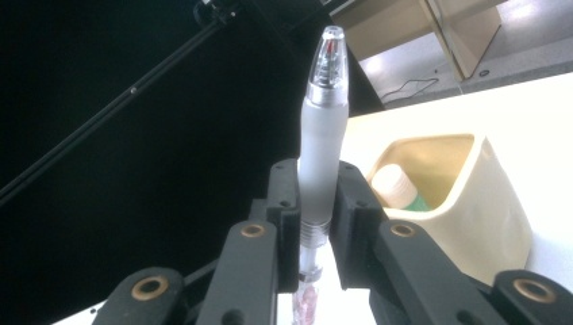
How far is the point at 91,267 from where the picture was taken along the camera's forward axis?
1073 mm

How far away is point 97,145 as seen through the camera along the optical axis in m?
1.071

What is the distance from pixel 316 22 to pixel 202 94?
0.609 m

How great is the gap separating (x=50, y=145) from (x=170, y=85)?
470mm

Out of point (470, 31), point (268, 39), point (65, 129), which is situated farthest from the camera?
point (470, 31)

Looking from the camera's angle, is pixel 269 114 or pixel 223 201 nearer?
pixel 223 201

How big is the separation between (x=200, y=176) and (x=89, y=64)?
58.1cm

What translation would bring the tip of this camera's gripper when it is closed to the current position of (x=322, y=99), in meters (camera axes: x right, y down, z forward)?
(0.000, -0.022, -0.041)

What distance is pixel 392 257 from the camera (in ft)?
0.199

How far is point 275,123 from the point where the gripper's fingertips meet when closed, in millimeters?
1320

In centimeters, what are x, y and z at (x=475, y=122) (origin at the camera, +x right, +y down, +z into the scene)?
(23.8, -5.0, 36.8)

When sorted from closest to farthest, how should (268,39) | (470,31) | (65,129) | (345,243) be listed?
(345,243) → (65,129) → (268,39) → (470,31)

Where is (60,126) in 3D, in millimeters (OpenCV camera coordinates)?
(-795, -126, 1025)

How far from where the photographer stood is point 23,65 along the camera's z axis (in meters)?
0.982

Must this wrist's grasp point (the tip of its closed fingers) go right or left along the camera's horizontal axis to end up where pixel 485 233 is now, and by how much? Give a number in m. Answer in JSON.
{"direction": "right", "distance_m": 0.115}

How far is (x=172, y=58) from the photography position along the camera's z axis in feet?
3.950

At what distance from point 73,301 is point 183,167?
617 mm

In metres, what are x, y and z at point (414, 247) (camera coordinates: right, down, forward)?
(0.027, 0.018, 0.063)

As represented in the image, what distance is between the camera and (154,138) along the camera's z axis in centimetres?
116.4

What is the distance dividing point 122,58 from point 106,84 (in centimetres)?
11.9

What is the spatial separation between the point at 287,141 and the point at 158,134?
0.584 meters

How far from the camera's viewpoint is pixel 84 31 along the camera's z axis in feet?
3.498

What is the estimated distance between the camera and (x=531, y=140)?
295mm

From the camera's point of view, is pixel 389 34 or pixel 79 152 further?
pixel 389 34

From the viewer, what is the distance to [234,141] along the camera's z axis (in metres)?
1.320

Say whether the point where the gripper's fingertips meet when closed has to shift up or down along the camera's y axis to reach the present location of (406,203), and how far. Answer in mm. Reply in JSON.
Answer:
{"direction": "down", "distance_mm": 26}

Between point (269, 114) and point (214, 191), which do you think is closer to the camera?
point (214, 191)
